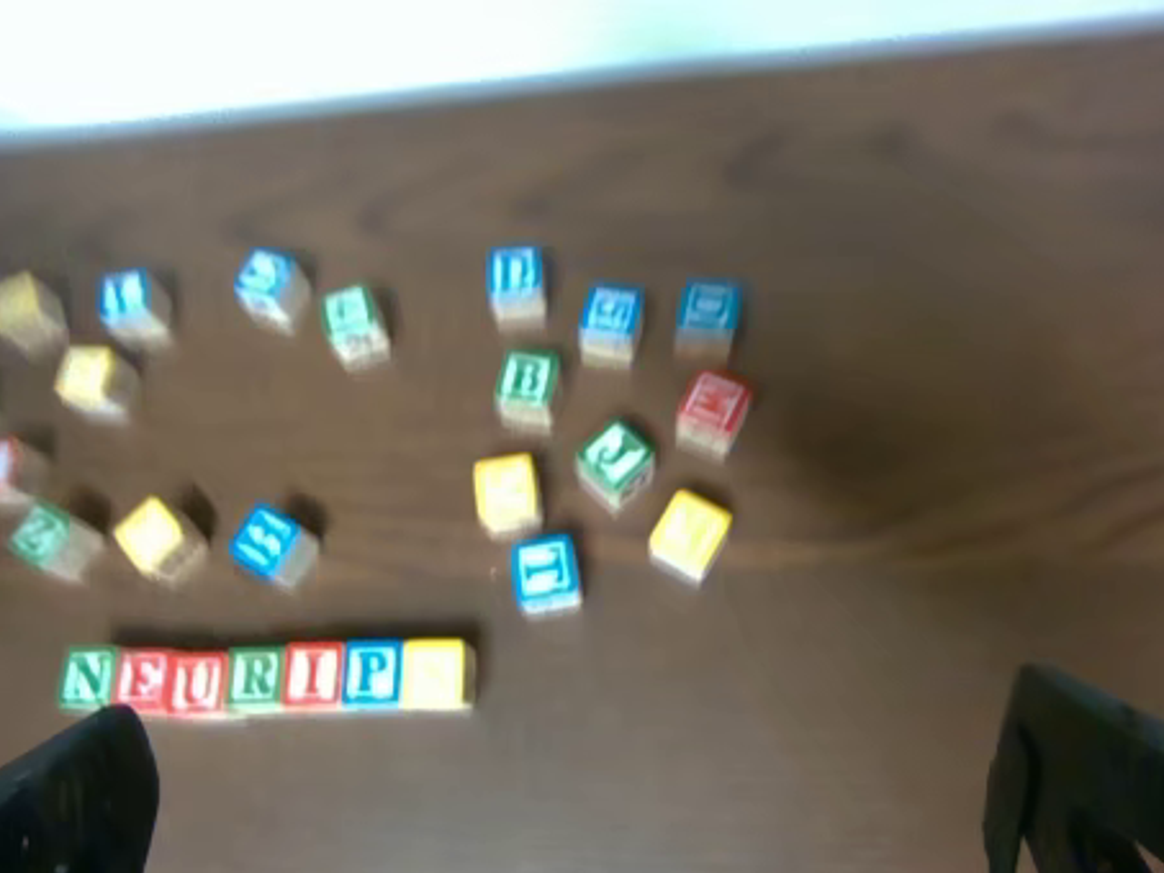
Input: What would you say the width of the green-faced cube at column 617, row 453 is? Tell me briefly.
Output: Maybe 4.0 cm.
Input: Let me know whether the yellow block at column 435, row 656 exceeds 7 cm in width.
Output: No
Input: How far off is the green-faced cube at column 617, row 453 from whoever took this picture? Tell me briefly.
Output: About 42.9 cm from the camera.
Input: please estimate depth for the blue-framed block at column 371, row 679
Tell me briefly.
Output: The depth is 40.2 cm.
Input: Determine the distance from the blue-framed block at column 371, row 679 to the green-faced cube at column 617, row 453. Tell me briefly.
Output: That's roughly 16.5 cm.
